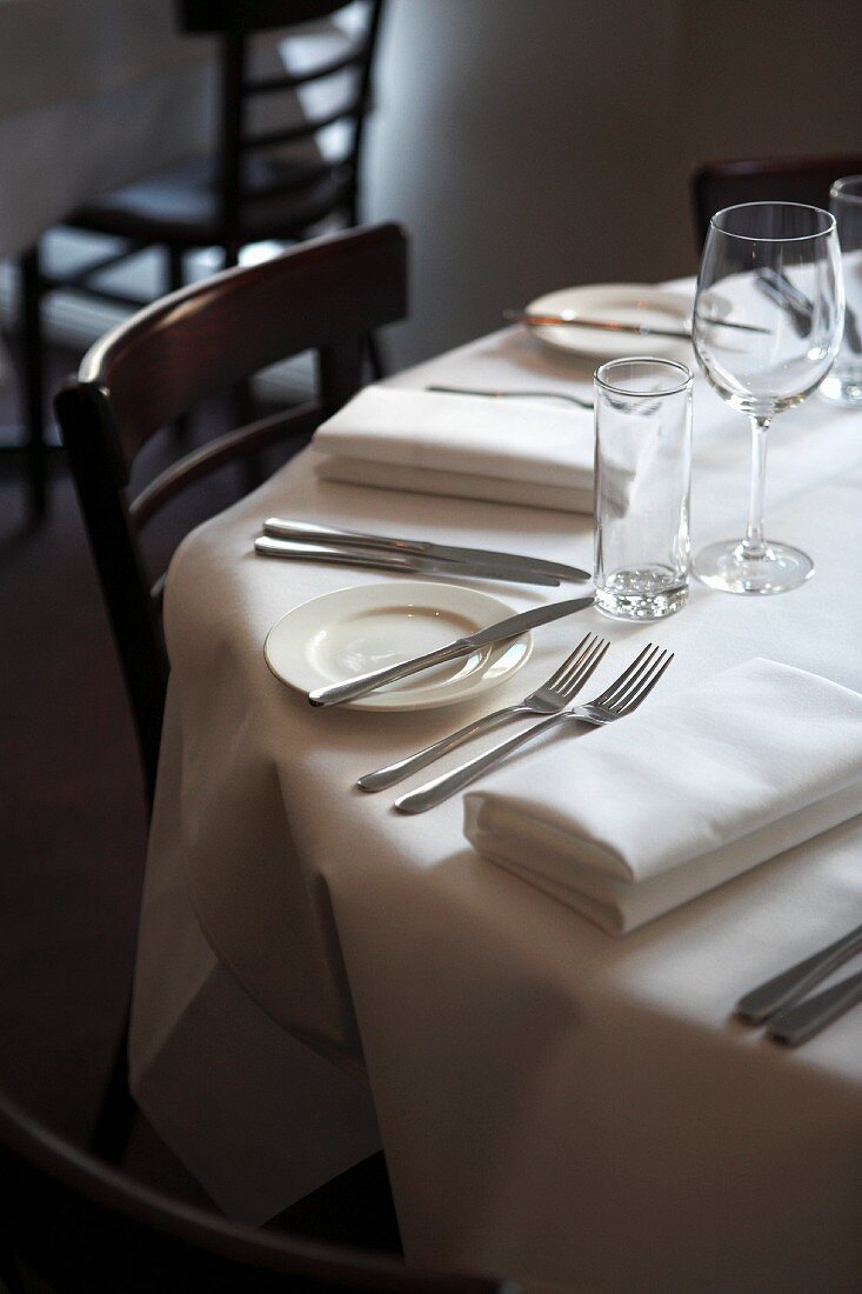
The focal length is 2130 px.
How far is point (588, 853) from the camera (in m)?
0.869
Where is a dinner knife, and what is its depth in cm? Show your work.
Pixel: (416, 547)
Endpoints: (265, 525), (590, 577)
Span in the image = sqrt((590 - 265)^2 + (577 - 525)^2) = 329 px
True span: about 17.6 cm
Distance = focal length * true span / span in the image = 2130 * 17.6 / 329 = 113.9 cm
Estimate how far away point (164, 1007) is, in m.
1.149
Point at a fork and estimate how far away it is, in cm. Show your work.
Pixel: (581, 713)
Endpoints: (398, 809), (672, 659)
Span in the image = sqrt((672 - 398)^2 + (809 - 659)^2) = 312 px
True span: about 14.6 cm
Distance = focal length * true span / span in the image = 2130 * 14.6 / 312 = 99.7 cm
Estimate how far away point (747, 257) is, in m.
1.073
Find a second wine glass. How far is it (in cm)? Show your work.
Pixel: (767, 353)
Endpoints: (750, 591), (774, 202)
Span in the image = sqrt((774 - 750)^2 + (591 - 202)^2) = 390 px
True span: about 19.8 cm
Distance = focal length * true span / span in the image = 2130 * 19.8 / 390 = 108.1 cm
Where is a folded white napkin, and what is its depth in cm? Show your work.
Pixel: (462, 448)
Endpoints: (314, 435), (592, 461)
Span in the image = sqrt((592 - 314)^2 + (461 - 435)^2) = 279 px
True span: about 15.7 cm
Distance = focal length * true span / span in the image = 2130 * 15.7 / 279 = 119.9 cm
